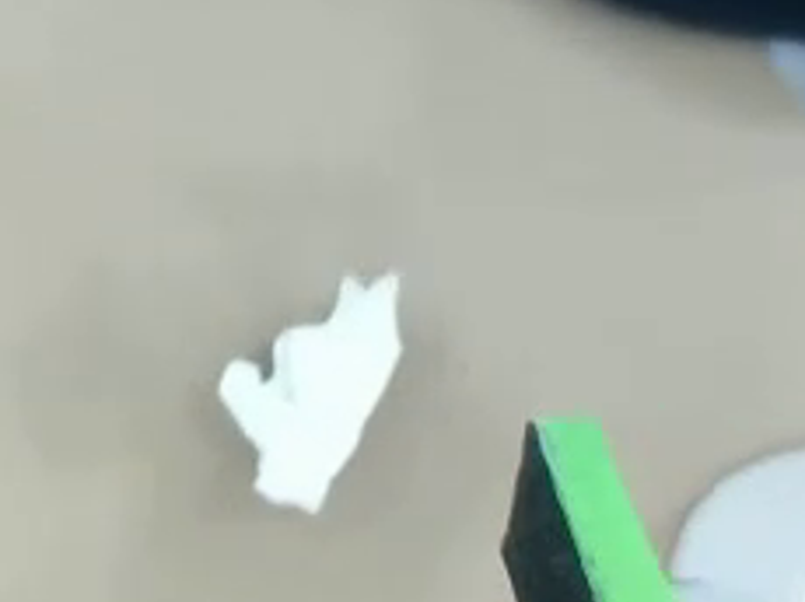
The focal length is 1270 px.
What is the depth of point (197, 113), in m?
0.521
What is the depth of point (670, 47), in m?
0.528
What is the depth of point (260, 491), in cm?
49.9
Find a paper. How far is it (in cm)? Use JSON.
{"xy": [302, 411], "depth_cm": 50.1}
